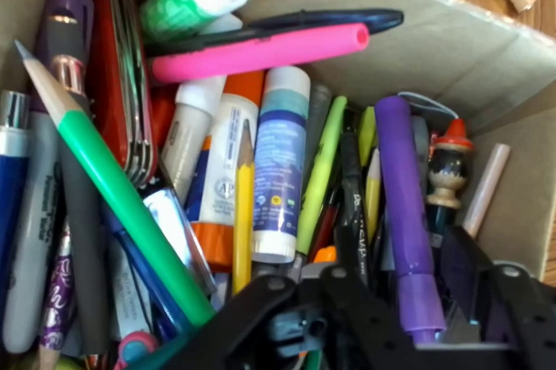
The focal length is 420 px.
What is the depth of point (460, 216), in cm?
20.0
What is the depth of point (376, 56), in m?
0.19
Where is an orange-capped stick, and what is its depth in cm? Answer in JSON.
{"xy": [227, 154], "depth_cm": 18.3}
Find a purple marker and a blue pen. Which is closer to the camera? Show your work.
Purple marker: pixel (406, 193), depth ≈ 19.2 cm
Blue pen: pixel (0, 228), depth ≈ 13.8 cm
Depths: 13.8 < 19.2
Closer: blue pen
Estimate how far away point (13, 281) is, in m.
0.14
